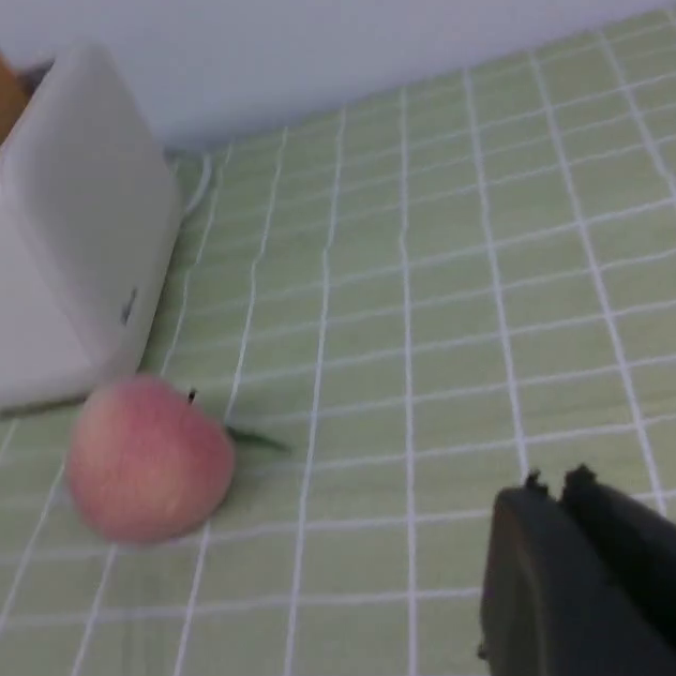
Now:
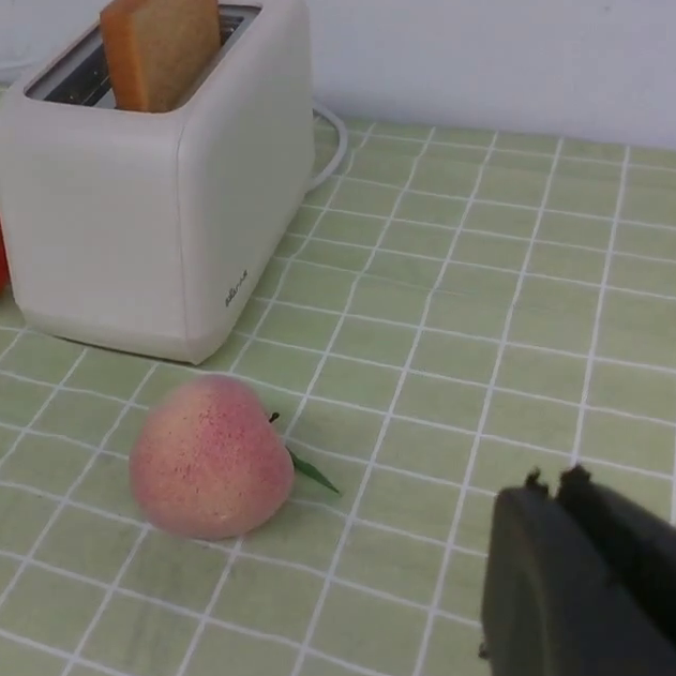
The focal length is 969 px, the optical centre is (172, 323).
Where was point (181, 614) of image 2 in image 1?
[165, 615]
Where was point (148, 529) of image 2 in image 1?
[114, 553]
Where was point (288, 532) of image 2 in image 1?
[249, 502]
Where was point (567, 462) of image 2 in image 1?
[495, 340]
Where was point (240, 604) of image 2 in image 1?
[220, 584]
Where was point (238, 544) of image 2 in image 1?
[206, 531]
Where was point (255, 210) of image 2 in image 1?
[125, 225]
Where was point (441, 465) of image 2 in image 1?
[381, 388]
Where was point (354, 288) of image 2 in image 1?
[254, 273]
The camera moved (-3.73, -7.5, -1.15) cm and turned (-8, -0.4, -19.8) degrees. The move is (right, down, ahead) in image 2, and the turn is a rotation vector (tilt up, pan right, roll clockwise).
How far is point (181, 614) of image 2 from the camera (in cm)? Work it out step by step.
Same point in image 1: (165, 615)
Lens distortion: small
Corrected for the turn = (165, 615) rotated by (8, 0.4, 19.8) degrees = (99, 457)
Disparity in y = 457 - 614 = -157 px
Pixels from centre = 457 - 323 = 134 px
Depth = (focal length * move down - pixels from centre * move ahead) / disparity = (969 * (-7.5) - 134 * (-1.15)) / (-157) = (-7267.5 - (-154.1)) / (-157) = -7113.4 / (-157) = 45.3 cm
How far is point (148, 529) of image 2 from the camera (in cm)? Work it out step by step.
Same point in image 1: (114, 553)
Lens distortion: small
Corrected for the turn = (114, 553) rotated by (8, 0.4, 19.8) degrees = (72, 385)
Disparity in y = 385 - 529 = -144 px
Pixels from centre = 385 - 323 = 62 px
Depth = (focal length * move down - pixels from centre * move ahead) / disparity = (969 * (-7.5) - 62 * (-1.15)) / (-144) = (-7267.5 - (-71.3)) / (-144) = -7196.2 / (-144) = 50.0 cm
